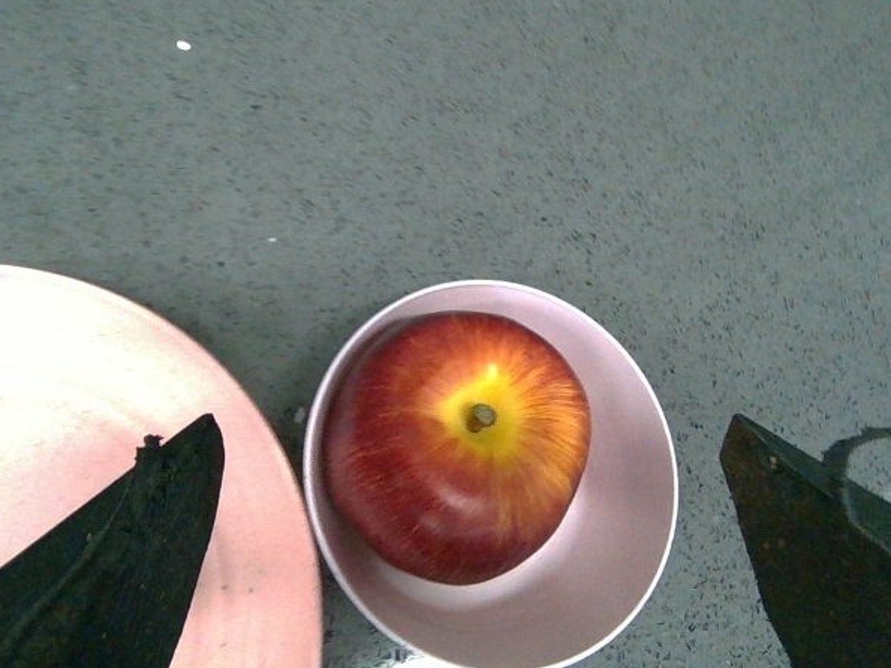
If one sentence says the plate near column 57, row 372 is not left of centre and another says the plate near column 57, row 372 is not right of centre, which sentence is correct, the second or the first? Answer: The second.
Which half of the photo, left or right, would you crop off to keep the part of the plate near column 57, row 372? Answer: Right.
